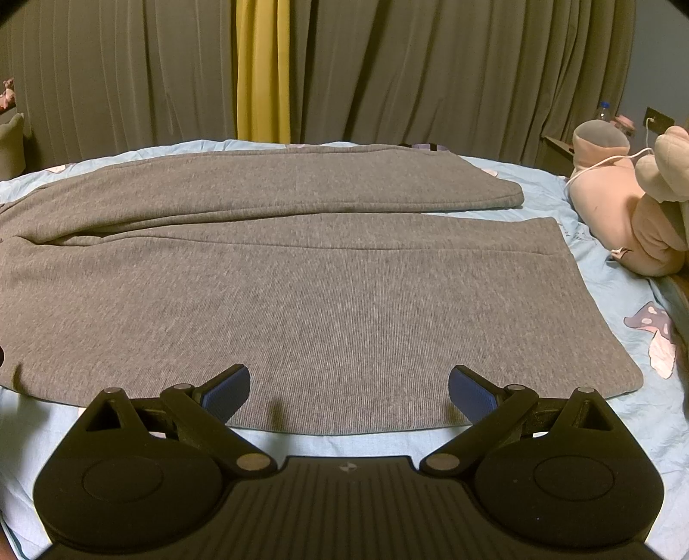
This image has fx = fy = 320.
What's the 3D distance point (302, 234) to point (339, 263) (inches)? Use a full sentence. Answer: From point (302, 234) to point (339, 263) it is 2 inches.
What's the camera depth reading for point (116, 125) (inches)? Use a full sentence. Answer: Along the camera's viewing axis, point (116, 125) is 37 inches out.
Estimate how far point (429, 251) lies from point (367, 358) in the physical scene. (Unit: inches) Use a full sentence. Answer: Point (429, 251) lies at a distance from point (367, 358) of about 5 inches.
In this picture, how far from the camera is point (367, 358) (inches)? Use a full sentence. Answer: Point (367, 358) appears at a camera distance of 8 inches.
